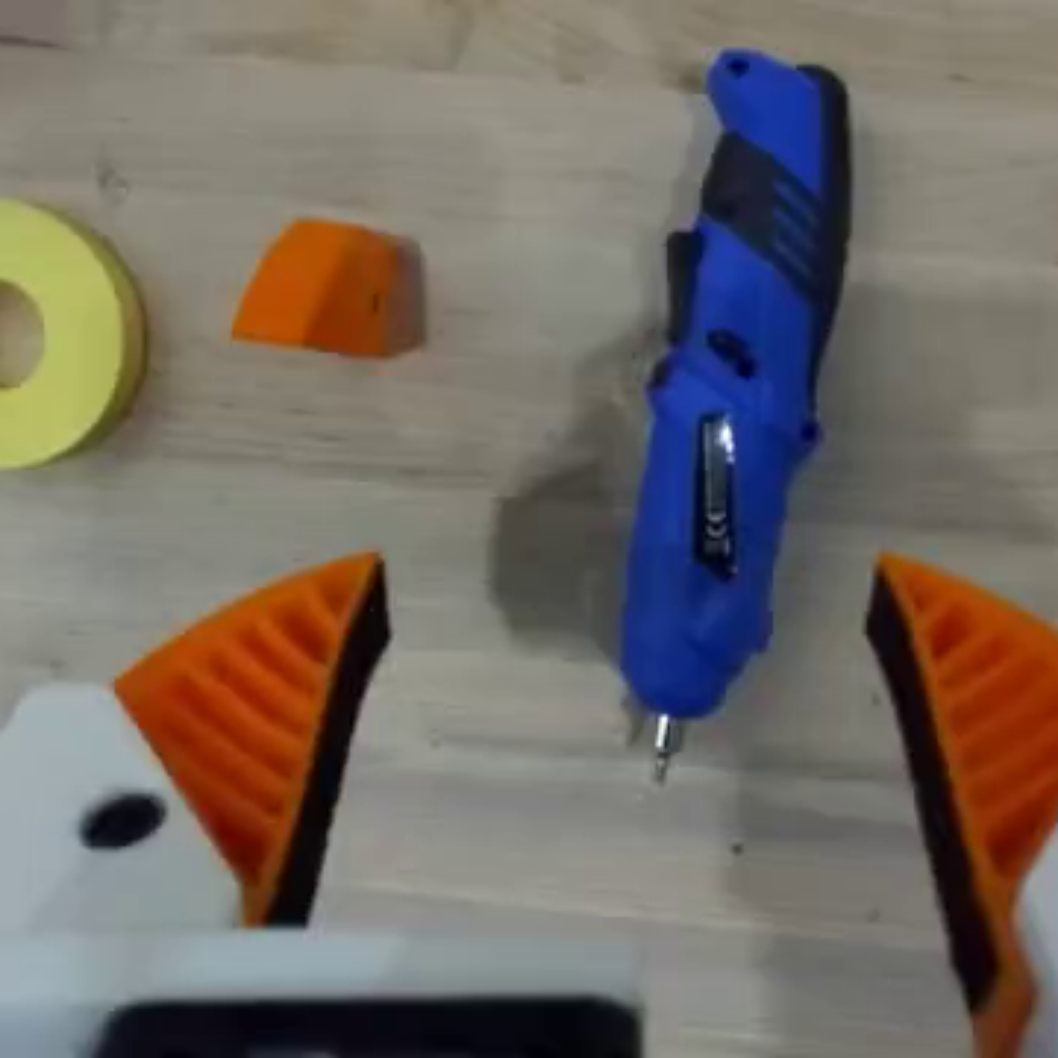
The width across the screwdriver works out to 53 millimetres.
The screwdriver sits 325 millimetres from the camera.
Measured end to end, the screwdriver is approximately 220 millimetres.
